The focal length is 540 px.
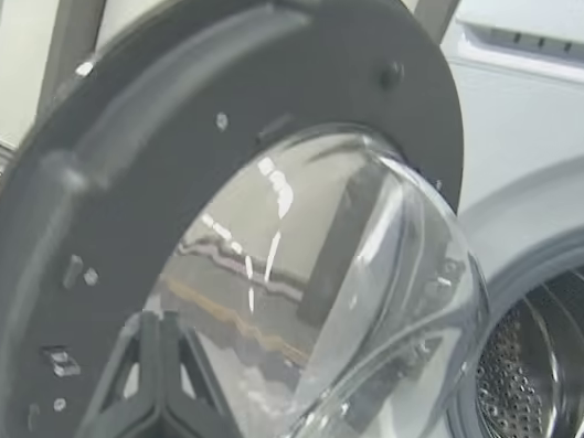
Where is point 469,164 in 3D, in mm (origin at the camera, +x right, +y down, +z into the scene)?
(170, -51, 589)

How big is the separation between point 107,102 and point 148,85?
0.022 meters

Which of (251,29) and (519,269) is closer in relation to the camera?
(251,29)

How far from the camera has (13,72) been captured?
7.049ft

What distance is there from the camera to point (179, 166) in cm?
27.7

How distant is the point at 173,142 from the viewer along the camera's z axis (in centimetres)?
27.1

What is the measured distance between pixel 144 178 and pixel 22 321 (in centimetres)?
9.0

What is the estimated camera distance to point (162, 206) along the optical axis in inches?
10.79

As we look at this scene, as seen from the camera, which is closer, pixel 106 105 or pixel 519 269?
pixel 106 105

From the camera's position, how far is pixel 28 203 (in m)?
0.233

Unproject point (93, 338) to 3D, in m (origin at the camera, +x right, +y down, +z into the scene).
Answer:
(-0.100, 0.061, 0.261)

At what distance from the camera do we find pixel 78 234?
240mm

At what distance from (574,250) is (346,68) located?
13.18 inches

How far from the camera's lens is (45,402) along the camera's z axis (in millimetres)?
250

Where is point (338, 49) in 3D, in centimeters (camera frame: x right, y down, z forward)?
(2.5, -9.9, 34.2)

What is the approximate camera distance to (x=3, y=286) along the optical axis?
0.752 ft

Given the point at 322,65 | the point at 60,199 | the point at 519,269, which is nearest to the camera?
the point at 60,199

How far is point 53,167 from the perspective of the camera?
0.238 metres

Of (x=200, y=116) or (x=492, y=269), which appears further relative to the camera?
(x=492, y=269)

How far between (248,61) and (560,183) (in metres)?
0.390

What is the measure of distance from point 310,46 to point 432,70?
0.425ft

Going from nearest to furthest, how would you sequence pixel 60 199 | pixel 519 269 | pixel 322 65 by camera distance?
pixel 60 199 < pixel 322 65 < pixel 519 269

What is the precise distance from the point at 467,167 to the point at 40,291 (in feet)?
1.523
